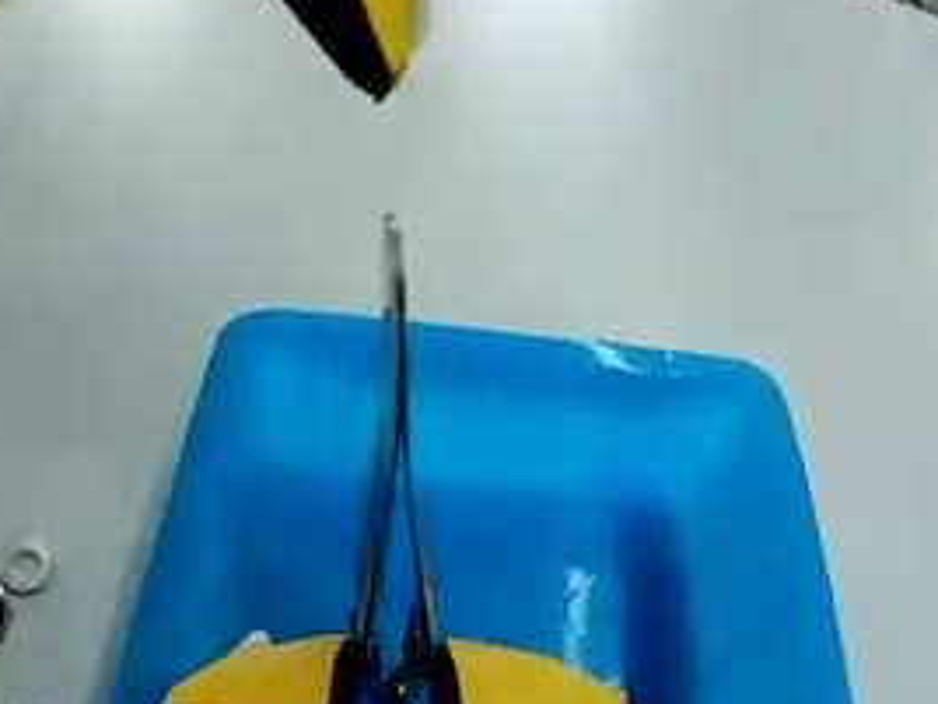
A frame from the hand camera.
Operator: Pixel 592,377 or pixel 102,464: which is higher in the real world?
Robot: Pixel 592,377.
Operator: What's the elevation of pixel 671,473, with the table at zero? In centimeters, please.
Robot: 2.1 centimeters.
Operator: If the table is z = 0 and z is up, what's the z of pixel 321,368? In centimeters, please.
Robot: 4.3 centimeters.
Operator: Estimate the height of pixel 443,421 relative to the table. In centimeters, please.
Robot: 2.9 centimeters.
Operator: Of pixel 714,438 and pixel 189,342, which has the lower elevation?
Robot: Pixel 189,342.
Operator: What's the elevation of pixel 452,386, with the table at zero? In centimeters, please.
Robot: 4.0 centimeters.
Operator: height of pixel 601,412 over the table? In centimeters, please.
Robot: 3.6 centimeters.
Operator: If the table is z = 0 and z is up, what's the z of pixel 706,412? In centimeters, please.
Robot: 4.1 centimeters.
